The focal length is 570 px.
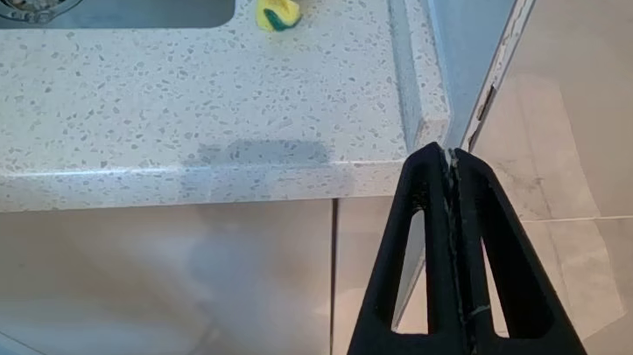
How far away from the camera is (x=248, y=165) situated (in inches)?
11.79

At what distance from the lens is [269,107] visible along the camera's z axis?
31.7 cm

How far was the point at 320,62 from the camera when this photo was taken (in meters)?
0.332

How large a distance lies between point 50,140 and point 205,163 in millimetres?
79

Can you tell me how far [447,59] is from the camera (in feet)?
0.891

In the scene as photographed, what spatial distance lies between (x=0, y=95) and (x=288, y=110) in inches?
5.92

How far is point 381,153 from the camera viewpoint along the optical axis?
0.987 feet

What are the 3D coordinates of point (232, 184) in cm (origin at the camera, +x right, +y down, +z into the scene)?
(-4.2, 0.4, 30.6)

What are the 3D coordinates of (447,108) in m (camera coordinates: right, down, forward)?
(0.063, -0.032, 0.266)

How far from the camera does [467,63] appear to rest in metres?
0.238

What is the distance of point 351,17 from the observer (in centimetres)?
34.8

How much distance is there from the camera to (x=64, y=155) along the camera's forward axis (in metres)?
0.305

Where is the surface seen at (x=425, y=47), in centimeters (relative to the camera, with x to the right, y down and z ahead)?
(5.6, -6.6, 28.6)

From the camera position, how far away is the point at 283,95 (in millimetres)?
320

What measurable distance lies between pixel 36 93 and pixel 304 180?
0.492 feet

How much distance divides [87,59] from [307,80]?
122mm
